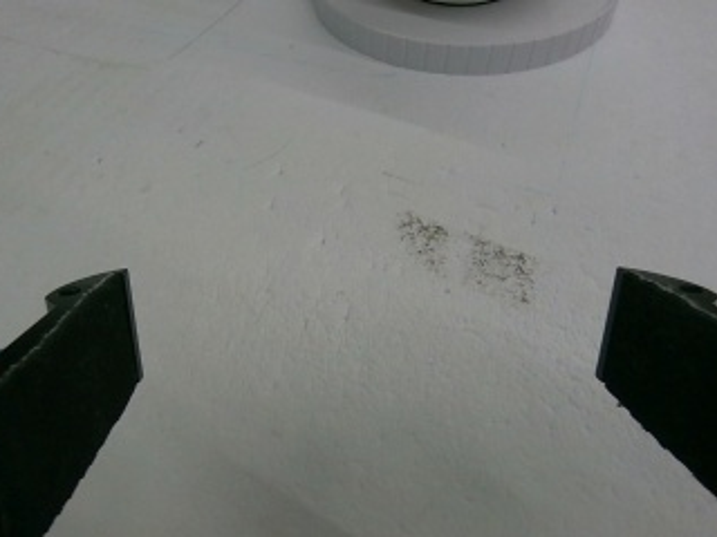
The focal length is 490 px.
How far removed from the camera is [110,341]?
3.20 inches

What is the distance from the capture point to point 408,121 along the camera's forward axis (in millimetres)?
221

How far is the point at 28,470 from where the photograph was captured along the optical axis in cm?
5.8

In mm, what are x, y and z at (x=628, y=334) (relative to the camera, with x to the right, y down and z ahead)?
(49, 12, 94)

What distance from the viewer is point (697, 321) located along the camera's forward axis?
8.0cm

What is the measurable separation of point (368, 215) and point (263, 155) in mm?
57

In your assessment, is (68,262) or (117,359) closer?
(117,359)

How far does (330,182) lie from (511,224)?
7.2cm

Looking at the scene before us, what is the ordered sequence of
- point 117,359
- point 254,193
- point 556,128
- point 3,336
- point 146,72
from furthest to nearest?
1. point 146,72
2. point 556,128
3. point 254,193
4. point 3,336
5. point 117,359

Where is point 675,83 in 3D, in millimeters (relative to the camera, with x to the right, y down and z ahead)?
(145, -85, 237)

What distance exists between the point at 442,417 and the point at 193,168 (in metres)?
0.141

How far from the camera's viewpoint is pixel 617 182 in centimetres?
19.9

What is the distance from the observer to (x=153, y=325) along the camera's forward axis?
0.158 m

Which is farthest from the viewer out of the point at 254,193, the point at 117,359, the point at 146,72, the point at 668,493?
the point at 146,72

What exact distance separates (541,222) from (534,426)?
0.078 meters

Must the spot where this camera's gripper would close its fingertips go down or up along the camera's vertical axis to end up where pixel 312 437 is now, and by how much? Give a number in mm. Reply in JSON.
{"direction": "down", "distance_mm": 42}

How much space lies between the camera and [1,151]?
210 mm

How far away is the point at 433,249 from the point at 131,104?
0.543 feet

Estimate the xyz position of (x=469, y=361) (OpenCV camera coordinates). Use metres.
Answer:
(0.033, 0.028, 0.152)

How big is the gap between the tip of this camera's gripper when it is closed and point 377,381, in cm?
4.5

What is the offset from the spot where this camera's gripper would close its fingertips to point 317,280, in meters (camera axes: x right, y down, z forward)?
(-0.013, -0.002, 0.057)

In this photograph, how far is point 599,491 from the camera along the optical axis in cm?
13.2

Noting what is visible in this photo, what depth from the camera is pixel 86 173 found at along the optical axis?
201 mm

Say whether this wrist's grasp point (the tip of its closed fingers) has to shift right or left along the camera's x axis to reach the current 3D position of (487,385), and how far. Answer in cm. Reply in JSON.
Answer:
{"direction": "right", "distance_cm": 3.9}

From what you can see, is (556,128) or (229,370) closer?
(229,370)

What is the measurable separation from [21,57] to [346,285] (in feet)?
0.790

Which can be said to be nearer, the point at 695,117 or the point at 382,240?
the point at 382,240
